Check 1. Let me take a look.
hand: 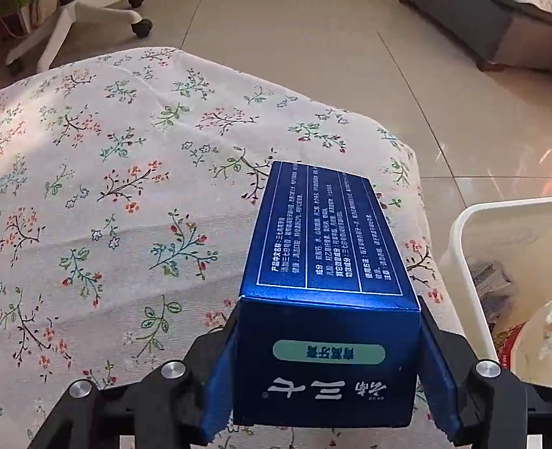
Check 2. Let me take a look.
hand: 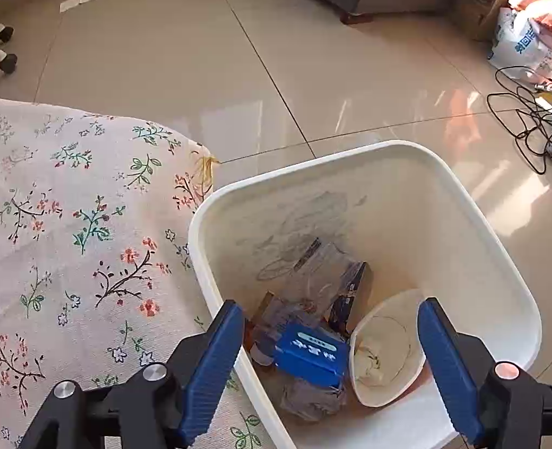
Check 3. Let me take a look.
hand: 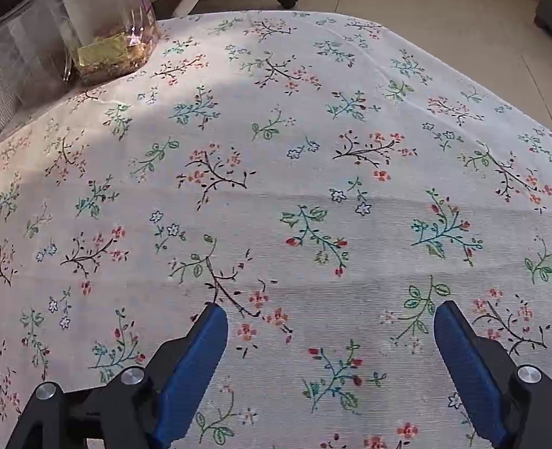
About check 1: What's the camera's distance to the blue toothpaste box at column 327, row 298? 9 cm
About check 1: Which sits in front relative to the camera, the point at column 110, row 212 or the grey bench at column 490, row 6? the point at column 110, row 212
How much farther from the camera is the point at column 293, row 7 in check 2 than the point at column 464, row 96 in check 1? 16 cm
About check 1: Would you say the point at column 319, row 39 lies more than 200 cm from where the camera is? nope
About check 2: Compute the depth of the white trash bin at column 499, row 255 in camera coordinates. 22 cm
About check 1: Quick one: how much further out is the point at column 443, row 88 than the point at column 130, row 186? 50 cm
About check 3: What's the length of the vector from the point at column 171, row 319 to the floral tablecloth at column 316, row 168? 13 cm
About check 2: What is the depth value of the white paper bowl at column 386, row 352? 36 cm
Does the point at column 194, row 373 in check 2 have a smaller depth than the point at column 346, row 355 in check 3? yep
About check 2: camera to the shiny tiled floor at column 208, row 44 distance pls 75 cm
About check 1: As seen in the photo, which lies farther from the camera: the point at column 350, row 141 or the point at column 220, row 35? the point at column 220, row 35
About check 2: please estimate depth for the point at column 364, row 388 31 cm
